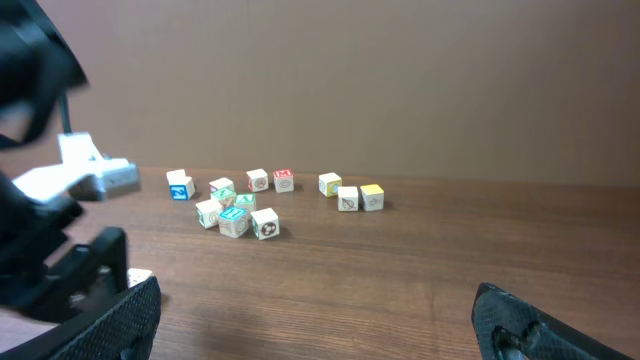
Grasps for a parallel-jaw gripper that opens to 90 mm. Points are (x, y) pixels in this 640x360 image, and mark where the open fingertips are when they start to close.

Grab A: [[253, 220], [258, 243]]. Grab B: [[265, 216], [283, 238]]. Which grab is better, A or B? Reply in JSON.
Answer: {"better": "B", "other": "blocked"}

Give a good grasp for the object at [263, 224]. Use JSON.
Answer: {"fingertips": [[247, 239], [282, 220]]}

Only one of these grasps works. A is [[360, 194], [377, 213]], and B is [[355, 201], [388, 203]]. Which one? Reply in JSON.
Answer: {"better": "A", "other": "blocked"}

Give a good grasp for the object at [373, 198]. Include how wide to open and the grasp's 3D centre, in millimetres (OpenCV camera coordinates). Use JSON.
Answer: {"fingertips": [[359, 193], [384, 213]], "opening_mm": 72, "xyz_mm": [87, 38, 518]}

